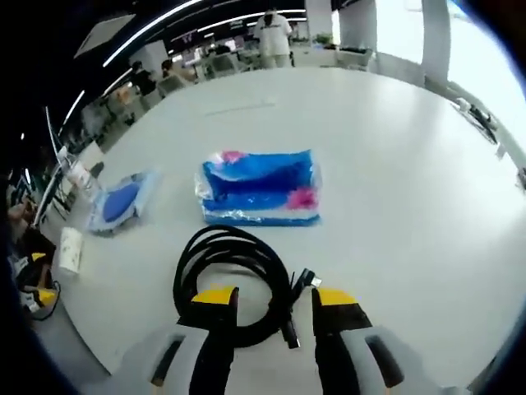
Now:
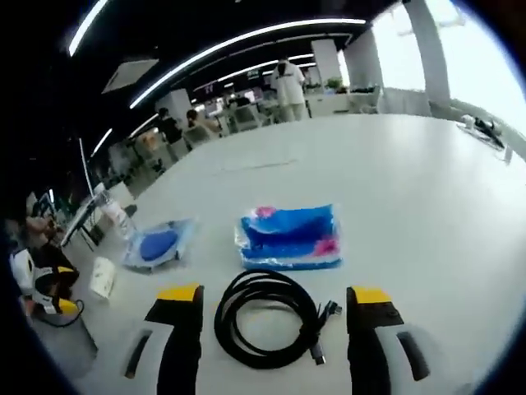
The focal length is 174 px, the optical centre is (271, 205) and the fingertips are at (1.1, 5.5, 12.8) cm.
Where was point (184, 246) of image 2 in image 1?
[144, 200]
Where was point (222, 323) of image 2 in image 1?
[181, 290]
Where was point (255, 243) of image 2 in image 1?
[218, 193]
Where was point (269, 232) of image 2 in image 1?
[234, 179]
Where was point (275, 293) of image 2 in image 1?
[241, 255]
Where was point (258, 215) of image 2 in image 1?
[224, 160]
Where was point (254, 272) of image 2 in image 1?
[216, 229]
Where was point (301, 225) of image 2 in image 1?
[273, 171]
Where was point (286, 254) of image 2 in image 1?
[254, 206]
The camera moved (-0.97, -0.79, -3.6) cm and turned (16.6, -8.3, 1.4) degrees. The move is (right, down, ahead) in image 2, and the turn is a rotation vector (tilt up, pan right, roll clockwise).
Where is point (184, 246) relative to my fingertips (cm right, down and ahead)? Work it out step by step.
In image 1: (144, 200)
Lens distortion: too large to triangulate
Estimated depth ≈ 28.5 cm
Right of the camera ≈ -15.9 cm
Down from the camera ≈ 7.4 cm
From the fingertips = (right, down, depth) - fingertips = (-15.9, 7.4, 28.5) - (1.1, 5.5, 12.8) = (-17.0, 1.9, 15.7) cm
Is that point where the fingertips would close? no
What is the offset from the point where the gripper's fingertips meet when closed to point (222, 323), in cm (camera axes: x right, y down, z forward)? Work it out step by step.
In image 1: (181, 290)
Lens distortion: too large to triangulate
Estimated depth ≈ 14.8 cm
Right of the camera ≈ -5.2 cm
Down from the camera ≈ 12.5 cm
From the fingertips = (right, down, depth) - fingertips = (-5.2, 12.5, 14.8) - (1.1, 5.5, 12.8) = (-6.3, 7.0, 2.0) cm
Is that point where the fingertips would close? no
